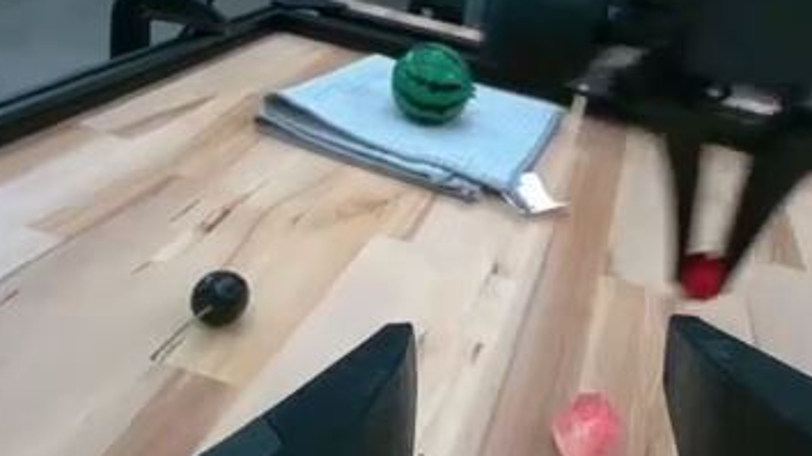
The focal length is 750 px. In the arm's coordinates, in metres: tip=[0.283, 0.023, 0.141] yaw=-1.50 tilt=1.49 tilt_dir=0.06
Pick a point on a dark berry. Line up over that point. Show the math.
Dark berry: pixel (219, 299)
Spot straight below the gripper: below the picture
Offset right in the picture: about -0.097 m
Offset up in the picture: about 0.189 m
Picture right, in the arm's axes = (cos(yaw), sin(yaw)) = (cos(-1.50), sin(-1.50)) = (0.071, -0.997)
Picture up, in the arm's axes = (-sin(yaw), cos(yaw)) = (0.997, 0.071)
Move = offset right * picture right + offset up * picture up = -0.097 * (0.071, -0.997) + 0.189 * (0.997, 0.071) = (0.182, 0.110) m
New position = tip + move = (0.283, 0.023) + (0.182, 0.110) = (0.465, 0.133) m
Length of the move = sqrt(0.182^2 + 0.110^2) = 0.213 m
Lined up before the move (within 0.02 m)? 0.213 >= 0.02, so no
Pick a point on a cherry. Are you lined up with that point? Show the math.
Cherry: pixel (703, 280)
Spot straight below the gripper: below the picture
Offset right in the picture: about 0.095 m
Offset up in the picture: about 0.164 m
Picture right, in the arm's axes = (cos(yaw), sin(yaw)) = (cos(-1.50), sin(-1.50)) = (0.071, -0.997)
Picture up, in the arm's axes = (-sin(yaw), cos(yaw)) = (0.997, 0.071)
Move = offset right * picture right + offset up * picture up = 0.095 * (0.071, -0.997) + 0.164 * (0.997, 0.071) = (0.170, -0.083) m
New position = tip + move = (0.283, 0.023) + (0.170, -0.083) = (0.453, -0.060) m
Length of the move = sqrt(0.170^2 + (-0.083)^2) = 0.189 m
Lined up (within 0.02 m)? 0.189 >= 0.02, so no
